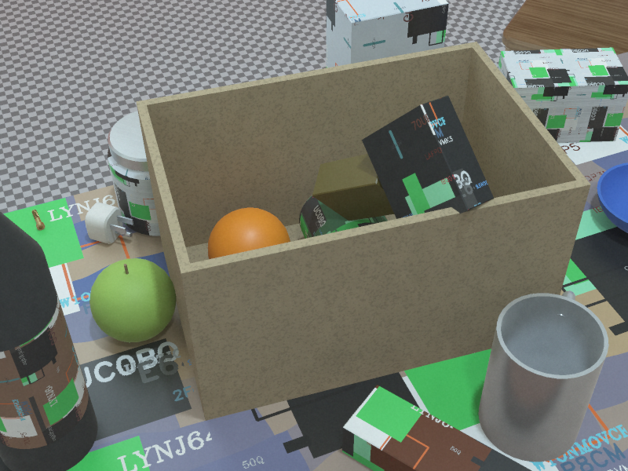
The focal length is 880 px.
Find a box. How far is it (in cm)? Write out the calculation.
Position in the image: (427, 162)
Edge pixels: (403, 114), (445, 208)
Size in pixels = √((445 - 403)² + (208 - 114)²) = 103 px
Physical size ≈ 7.3 cm
Distance = focal length · physical size / size in pixels = 880 · 7.3 / 103 = 62.4 cm
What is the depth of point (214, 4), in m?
2.985
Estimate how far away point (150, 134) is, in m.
0.685
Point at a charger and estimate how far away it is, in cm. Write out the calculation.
Position in the image: (106, 223)
Edge pixels: (86, 218), (125, 228)
Size in pixels = √((125 - 86)² + (228 - 218)²) = 40 px
Physical size ≈ 3.8 cm
Distance = focal length · physical size / size in pixels = 880 · 3.8 / 40 = 83.6 cm
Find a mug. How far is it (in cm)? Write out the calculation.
Position in the image: (530, 396)
Edge pixels: (526, 460), (560, 295)
Size in pixels = √((560 - 526)² + (460 - 295)²) = 168 px
Physical size ≈ 12.8 cm
Distance = focal length · physical size / size in pixels = 880 · 12.8 / 168 = 67.0 cm
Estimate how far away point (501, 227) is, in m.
0.642
